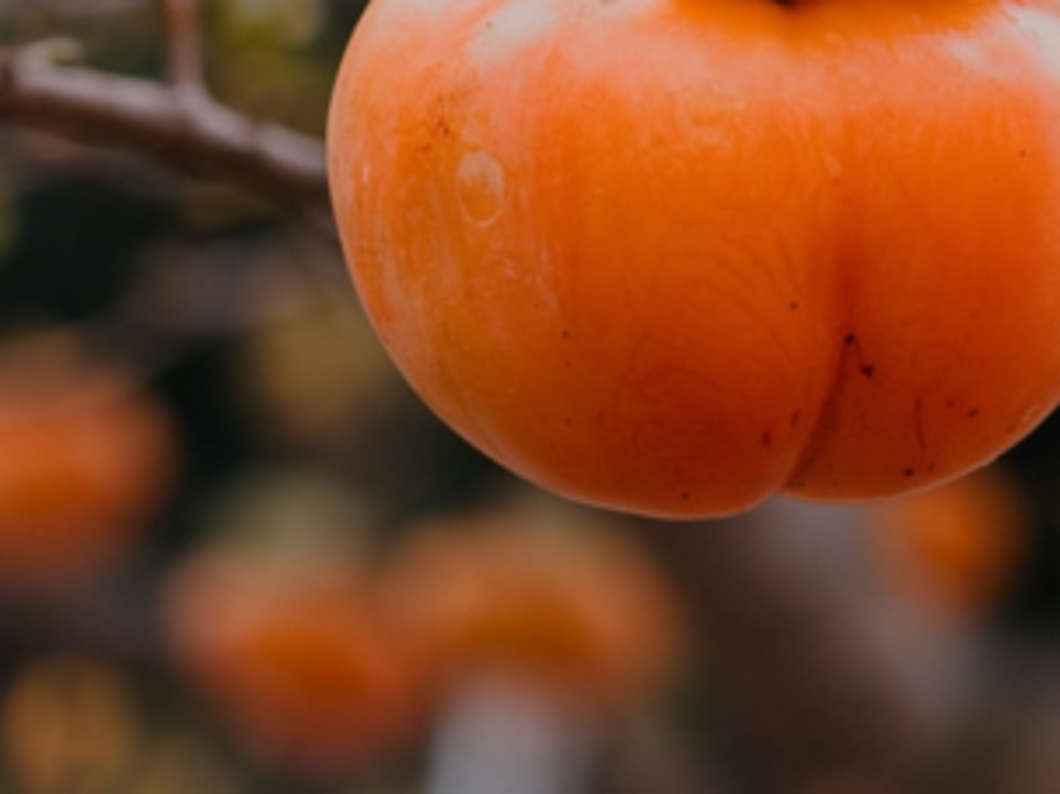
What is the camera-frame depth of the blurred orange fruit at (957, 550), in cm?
224.6
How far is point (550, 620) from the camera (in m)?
2.229
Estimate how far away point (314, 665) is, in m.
2.455
